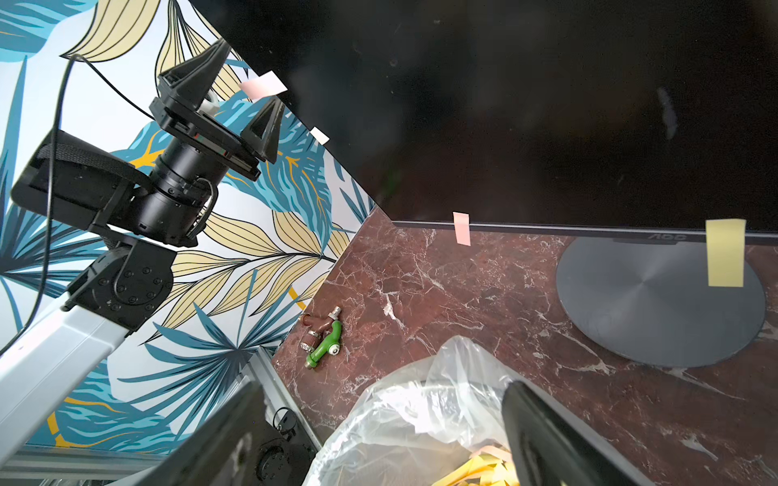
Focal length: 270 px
what's the forward distance to the pink sticky note @ (460, 216) from the fingertips along the gripper's pointing direction
I need it in millimeters.
261mm
how far left or right do the fingers have to go to be in line with the pink sticky note @ (460, 216)
I need it in millimeters.
Right by 97mm
